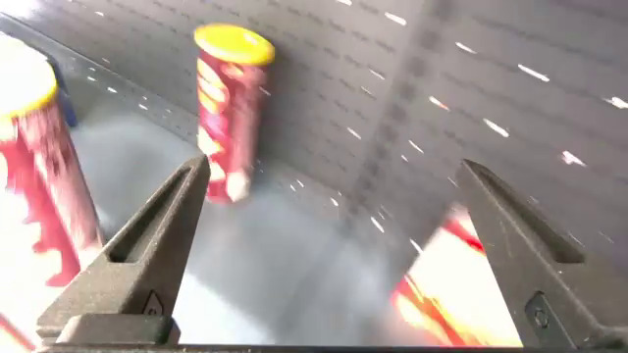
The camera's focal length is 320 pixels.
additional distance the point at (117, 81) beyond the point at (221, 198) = 8.6 centimeters
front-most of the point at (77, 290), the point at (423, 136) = The point at (77, 290)
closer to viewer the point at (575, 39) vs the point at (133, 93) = The point at (575, 39)
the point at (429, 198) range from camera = 35.3 centimeters
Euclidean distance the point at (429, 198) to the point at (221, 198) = 27.2 centimeters
